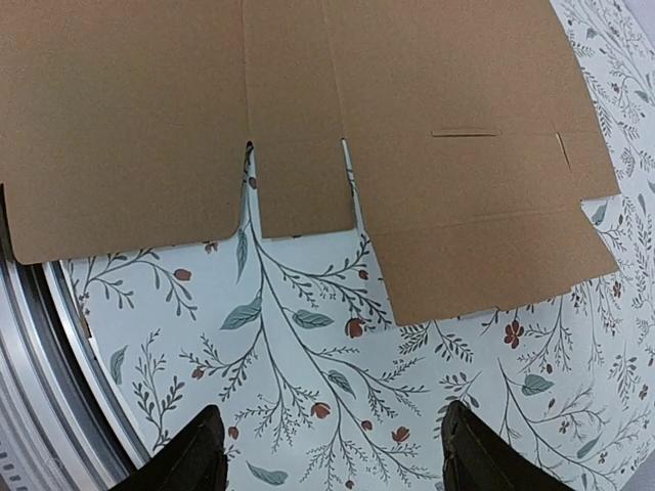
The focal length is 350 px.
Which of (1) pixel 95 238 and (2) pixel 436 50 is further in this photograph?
(2) pixel 436 50

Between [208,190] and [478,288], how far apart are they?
18.5 cm

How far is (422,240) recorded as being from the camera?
0.709ft

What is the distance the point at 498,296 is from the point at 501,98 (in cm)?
15.2

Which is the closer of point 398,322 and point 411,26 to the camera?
point 398,322

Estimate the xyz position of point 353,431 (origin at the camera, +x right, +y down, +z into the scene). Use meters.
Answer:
(0.016, 0.119, 0.200)

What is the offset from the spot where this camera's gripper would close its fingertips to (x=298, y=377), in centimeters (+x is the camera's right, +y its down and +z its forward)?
(-2.0, 2.8, 10.7)

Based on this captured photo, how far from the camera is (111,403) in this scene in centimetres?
18.8

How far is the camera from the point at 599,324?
228 mm

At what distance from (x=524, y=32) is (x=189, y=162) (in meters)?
0.31

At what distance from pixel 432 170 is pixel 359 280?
0.09 metres

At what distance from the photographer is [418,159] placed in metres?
0.22

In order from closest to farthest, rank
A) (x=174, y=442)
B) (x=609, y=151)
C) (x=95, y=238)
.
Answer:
1. (x=174, y=442)
2. (x=95, y=238)
3. (x=609, y=151)

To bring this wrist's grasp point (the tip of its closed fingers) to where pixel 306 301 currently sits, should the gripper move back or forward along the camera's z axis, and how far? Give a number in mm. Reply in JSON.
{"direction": "forward", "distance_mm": 112}

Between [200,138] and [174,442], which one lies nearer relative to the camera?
[174,442]

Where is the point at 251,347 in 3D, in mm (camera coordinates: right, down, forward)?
(-46, 62, 199)

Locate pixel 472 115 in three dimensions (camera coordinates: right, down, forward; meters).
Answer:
(0.105, -0.094, 0.230)

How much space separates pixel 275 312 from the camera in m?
0.20

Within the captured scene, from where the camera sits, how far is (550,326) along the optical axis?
222 mm

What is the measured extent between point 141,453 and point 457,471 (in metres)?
0.21

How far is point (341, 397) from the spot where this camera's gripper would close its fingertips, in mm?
116

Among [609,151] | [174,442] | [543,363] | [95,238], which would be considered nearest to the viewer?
[174,442]

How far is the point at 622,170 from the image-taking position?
247 mm

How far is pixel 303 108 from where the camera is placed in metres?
0.22

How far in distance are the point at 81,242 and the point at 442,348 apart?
246 mm

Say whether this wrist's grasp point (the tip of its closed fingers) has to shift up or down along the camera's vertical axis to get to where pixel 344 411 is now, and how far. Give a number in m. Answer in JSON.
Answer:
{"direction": "down", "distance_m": 0.052}

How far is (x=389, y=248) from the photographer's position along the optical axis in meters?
0.21
